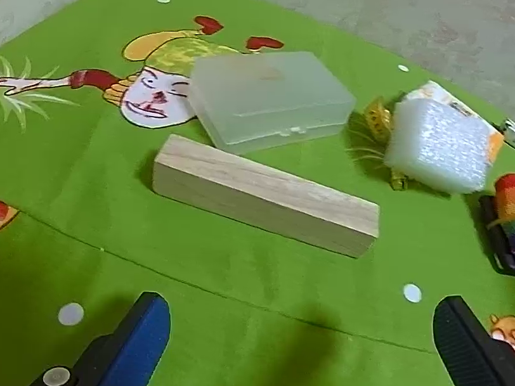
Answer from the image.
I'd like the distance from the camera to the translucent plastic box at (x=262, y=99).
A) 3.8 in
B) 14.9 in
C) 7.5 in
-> C)
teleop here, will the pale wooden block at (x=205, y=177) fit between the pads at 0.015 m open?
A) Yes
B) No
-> B)
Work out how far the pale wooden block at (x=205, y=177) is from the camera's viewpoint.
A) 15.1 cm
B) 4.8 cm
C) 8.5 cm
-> A)
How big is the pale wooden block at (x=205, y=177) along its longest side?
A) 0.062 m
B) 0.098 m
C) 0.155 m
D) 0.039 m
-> B)
